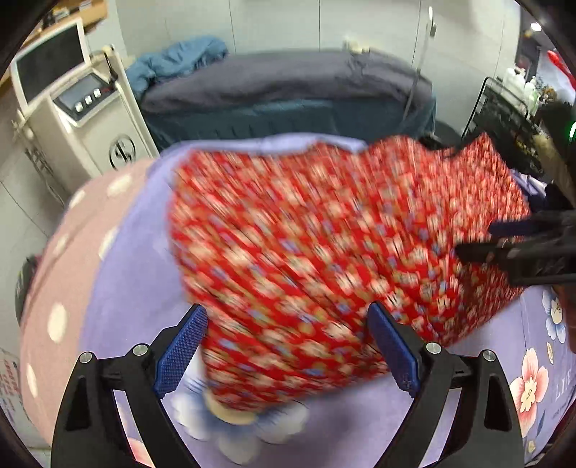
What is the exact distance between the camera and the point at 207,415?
0.164 m

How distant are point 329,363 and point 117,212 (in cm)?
40.7

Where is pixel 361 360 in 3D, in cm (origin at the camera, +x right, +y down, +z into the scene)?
(4.8, 7.6, 12.2)

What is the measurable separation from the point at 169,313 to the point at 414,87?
3.025 ft

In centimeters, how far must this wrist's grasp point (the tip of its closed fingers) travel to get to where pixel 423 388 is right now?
9.4

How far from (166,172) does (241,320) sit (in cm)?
34.5

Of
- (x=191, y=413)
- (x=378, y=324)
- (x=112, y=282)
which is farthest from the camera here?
(x=112, y=282)

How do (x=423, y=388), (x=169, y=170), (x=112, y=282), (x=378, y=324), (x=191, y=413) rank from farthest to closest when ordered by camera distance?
1. (x=169, y=170)
2. (x=112, y=282)
3. (x=191, y=413)
4. (x=378, y=324)
5. (x=423, y=388)

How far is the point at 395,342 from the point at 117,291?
31.8 centimetres

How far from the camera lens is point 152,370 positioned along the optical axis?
0.061 meters

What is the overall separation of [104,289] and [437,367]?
1.183 ft

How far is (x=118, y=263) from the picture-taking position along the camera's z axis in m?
0.251

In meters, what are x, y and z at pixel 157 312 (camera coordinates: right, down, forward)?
(-0.154, 0.084, 0.221)

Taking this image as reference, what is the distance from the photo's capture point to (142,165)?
0.393 meters

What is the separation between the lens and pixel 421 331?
0.127 metres

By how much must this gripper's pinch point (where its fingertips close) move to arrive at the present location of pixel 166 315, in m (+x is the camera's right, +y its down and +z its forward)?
(-0.139, 0.051, 0.089)

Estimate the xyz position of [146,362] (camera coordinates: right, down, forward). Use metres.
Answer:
(-0.053, 0.046, 0.062)

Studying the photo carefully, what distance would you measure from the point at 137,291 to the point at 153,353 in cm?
21.5

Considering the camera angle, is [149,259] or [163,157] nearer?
[149,259]

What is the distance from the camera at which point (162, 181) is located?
0.338 metres

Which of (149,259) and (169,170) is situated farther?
(169,170)

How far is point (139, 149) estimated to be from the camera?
0.667 metres

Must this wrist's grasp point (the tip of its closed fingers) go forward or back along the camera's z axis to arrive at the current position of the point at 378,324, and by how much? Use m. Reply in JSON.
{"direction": "back", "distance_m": 0.029}

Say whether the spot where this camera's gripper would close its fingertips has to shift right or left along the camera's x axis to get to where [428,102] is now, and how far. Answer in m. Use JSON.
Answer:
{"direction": "right", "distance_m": 0.530}

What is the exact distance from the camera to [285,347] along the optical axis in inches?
4.68

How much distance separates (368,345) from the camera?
121 mm

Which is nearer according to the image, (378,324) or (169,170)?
(378,324)
